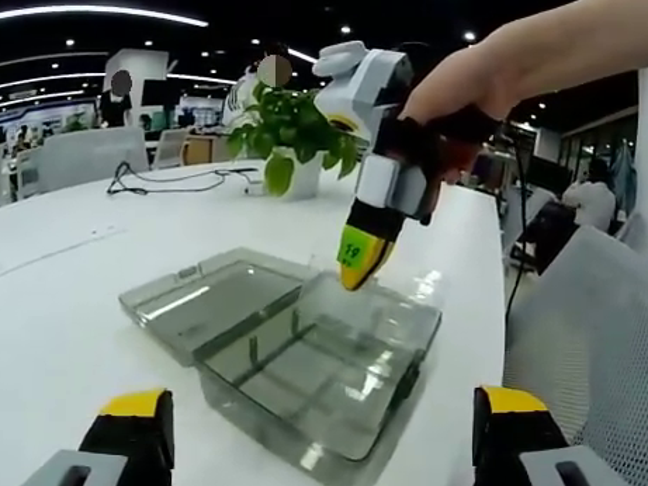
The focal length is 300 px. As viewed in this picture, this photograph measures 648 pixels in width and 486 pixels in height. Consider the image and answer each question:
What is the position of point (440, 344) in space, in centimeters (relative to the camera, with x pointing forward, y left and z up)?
(26.0, -11.4, -9.7)

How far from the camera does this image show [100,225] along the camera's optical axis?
1.437 feet

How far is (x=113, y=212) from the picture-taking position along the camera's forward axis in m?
0.507

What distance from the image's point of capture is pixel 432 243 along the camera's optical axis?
1.792ft

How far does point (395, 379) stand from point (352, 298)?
0.281ft

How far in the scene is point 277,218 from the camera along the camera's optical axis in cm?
56.9

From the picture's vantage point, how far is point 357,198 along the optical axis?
0.197 meters

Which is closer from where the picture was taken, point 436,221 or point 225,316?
point 225,316

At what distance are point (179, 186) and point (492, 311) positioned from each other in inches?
31.60

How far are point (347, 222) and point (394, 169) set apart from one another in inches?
1.96

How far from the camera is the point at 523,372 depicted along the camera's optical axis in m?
0.225

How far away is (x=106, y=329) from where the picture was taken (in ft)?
0.686

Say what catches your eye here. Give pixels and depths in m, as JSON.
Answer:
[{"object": "box", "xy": [315, 354], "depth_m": 0.232}]

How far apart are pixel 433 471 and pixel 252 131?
689 mm

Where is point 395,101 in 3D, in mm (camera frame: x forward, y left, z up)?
(191, -51, 102)

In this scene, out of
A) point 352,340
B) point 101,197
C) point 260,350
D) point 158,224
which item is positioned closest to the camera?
point 260,350

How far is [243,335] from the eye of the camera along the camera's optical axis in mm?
195

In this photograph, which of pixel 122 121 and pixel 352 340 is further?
pixel 122 121
